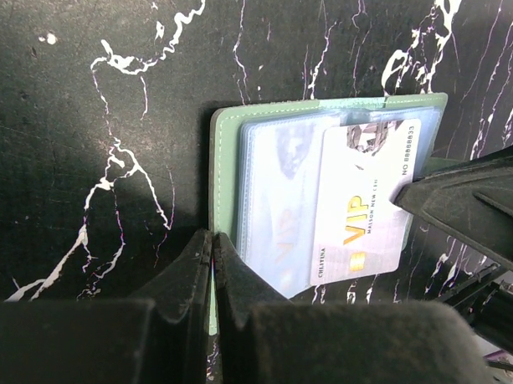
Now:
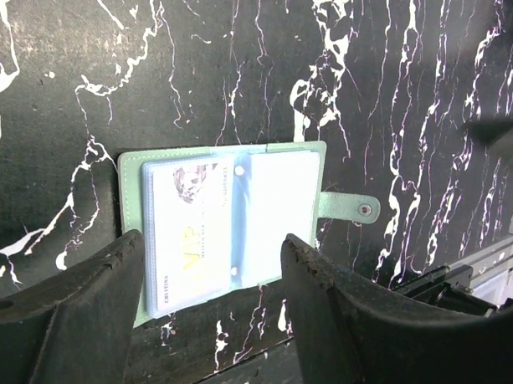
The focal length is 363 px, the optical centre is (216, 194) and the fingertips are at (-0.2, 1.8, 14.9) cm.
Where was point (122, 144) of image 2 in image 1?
[162, 149]
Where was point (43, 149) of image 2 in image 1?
[40, 163]
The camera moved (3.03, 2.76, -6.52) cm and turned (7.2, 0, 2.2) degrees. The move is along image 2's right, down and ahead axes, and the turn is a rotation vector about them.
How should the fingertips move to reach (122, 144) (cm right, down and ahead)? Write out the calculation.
In image 1: (162, 149)
Lens distortion: small
With the camera's turn undone = (162, 149) rotated by (-7.2, 0, -2.2) degrees = (162, 197)
Disparity in y = 197 - 144 = 53 px
Pixels from centre = 197 - 194 = 3 px
Depth = (focal length * move down - pixels from centre * move ahead) / disparity = (363 * 2.76 - 3 * (-6.52)) / 53 = (1001.88 - (-19.56)) / 53 = 1021.44 / 53 = 19.3 cm
Right of the camera = (x - centre x) * depth / focal length = (122 - 216) * 19.3 / 363 = -5.0 cm
Down from the camera = (y - centre y) * depth / focal length = (144 - 194) * 19.3 / 363 = -2.7 cm
Offset = (right, down, depth) - fingertips = (-5.0, -2.7, 19.3) - (-0.2, 1.8, 14.9) = (-4.8, -4.5, 4.4) cm
Between the fingers? no
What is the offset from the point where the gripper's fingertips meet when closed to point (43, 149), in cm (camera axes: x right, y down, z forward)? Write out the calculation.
In image 1: (40, 163)
Lens distortion: small
With the camera's turn undone = (40, 163) rotated by (-7.2, 0, -2.2) degrees = (40, 215)
Disparity in y = 215 - 149 = 66 px
Pixels from centre = 215 - 194 = 21 px
Depth = (focal length * move down - pixels from centre * move ahead) / disparity = (363 * 2.76 - 21 * (-6.52)) / 66 = (1001.88 - (-136.92)) / 66 = 1138.8 / 66 = 17.3 cm
Right of the camera = (x - centre x) * depth / focal length = (43 - 216) * 17.3 / 363 = -8.2 cm
Down from the camera = (y - centre y) * depth / focal length = (149 - 194) * 17.3 / 363 = -2.1 cm
Offset = (right, down, depth) - fingertips = (-8.2, -2.1, 17.3) - (-0.2, 1.8, 14.9) = (-8.0, -3.9, 2.4) cm
Between the fingers? no
